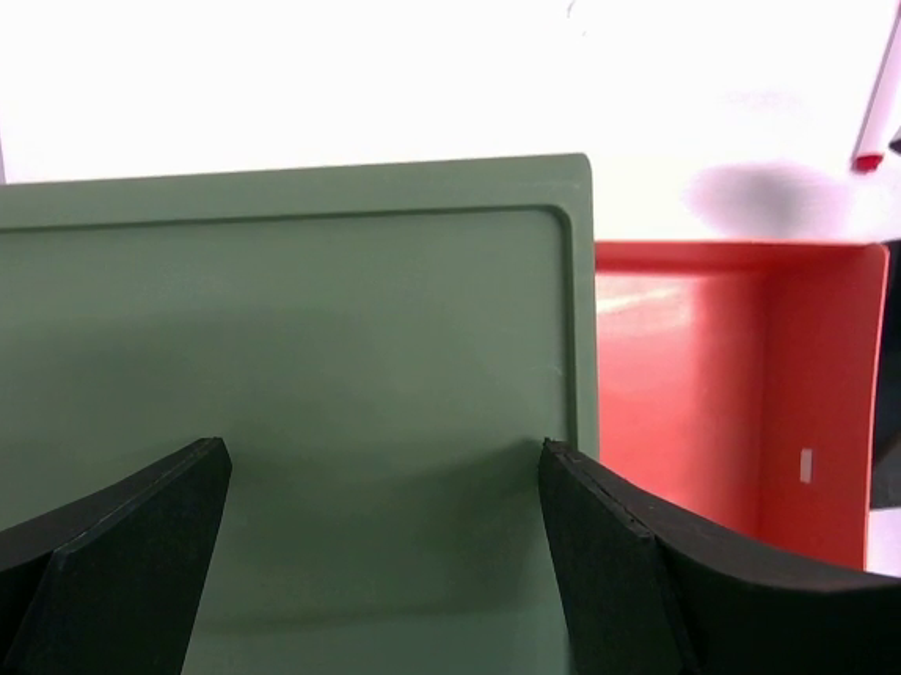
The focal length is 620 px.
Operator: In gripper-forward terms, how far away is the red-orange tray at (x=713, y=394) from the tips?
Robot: 3.9 in in the pointing direction.
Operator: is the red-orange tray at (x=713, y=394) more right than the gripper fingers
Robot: Yep.
